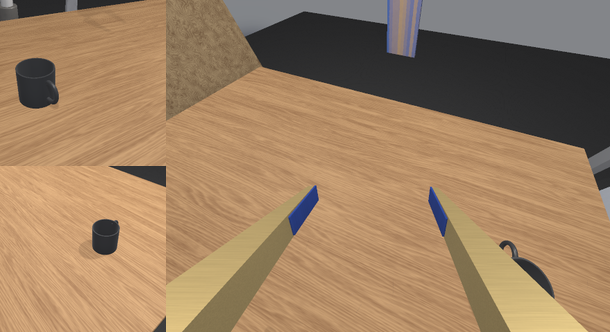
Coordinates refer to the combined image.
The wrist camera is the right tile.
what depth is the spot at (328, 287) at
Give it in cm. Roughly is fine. 35 cm
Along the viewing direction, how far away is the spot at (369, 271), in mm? 373 mm
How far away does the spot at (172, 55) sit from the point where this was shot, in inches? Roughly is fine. 24 in
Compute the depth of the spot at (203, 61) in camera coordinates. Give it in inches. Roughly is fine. 27 in
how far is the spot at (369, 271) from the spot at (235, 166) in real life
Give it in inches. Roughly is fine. 21 in
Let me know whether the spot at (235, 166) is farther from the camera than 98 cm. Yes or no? No
